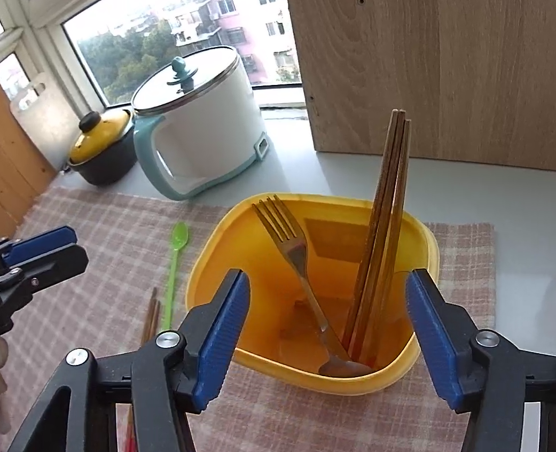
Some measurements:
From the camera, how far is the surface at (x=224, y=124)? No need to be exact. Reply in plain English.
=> The camera is separated from the surface at (x=224, y=124) by 0.41 m.
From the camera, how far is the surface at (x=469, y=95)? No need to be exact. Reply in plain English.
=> The camera is separated from the surface at (x=469, y=95) by 0.30 m.
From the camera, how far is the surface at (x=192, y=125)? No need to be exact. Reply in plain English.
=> The camera is separated from the surface at (x=192, y=125) by 0.39 m.
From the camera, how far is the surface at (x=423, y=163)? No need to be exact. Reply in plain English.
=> The camera is separated from the surface at (x=423, y=163) by 0.39 m.
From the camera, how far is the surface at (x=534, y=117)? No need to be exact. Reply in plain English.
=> The camera is separated from the surface at (x=534, y=117) by 0.28 m.
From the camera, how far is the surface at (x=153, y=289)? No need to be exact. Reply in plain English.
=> The camera is separated from the surface at (x=153, y=289) by 0.39 m.
